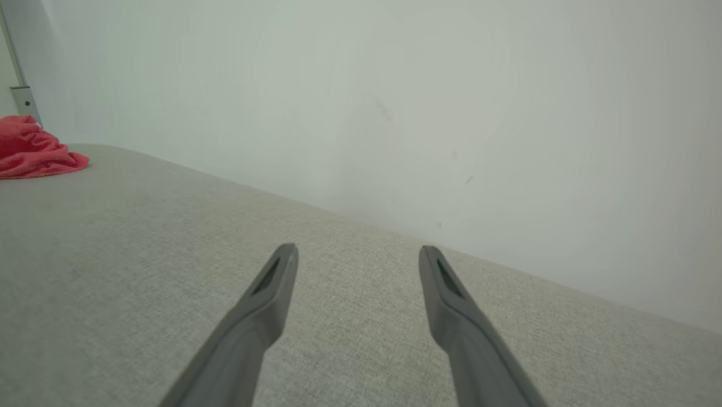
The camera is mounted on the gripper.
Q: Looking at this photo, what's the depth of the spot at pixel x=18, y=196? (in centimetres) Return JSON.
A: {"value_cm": 26.8}
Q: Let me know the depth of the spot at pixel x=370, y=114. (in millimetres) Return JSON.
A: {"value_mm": 520}
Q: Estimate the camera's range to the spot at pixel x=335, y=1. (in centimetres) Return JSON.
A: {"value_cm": 47.9}
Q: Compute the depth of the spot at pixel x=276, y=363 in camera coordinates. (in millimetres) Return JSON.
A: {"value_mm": 147}
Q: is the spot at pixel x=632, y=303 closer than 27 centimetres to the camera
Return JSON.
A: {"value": false}
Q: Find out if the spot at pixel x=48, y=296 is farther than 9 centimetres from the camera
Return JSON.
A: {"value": true}
